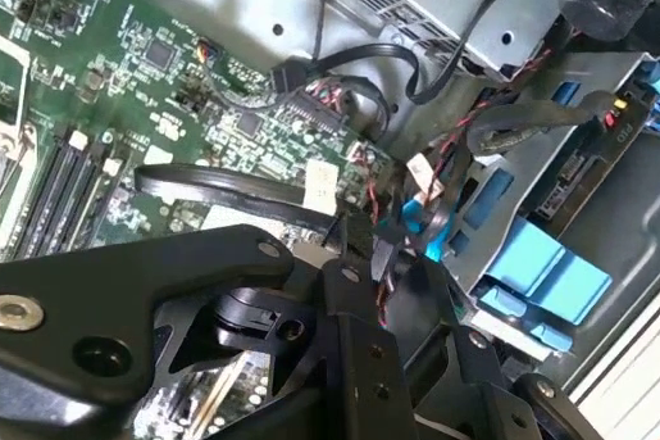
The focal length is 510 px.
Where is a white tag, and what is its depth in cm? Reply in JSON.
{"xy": [321, 175], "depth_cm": 20.2}
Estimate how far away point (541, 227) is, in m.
0.21
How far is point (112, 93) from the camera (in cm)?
28.1
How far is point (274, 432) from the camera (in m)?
0.07
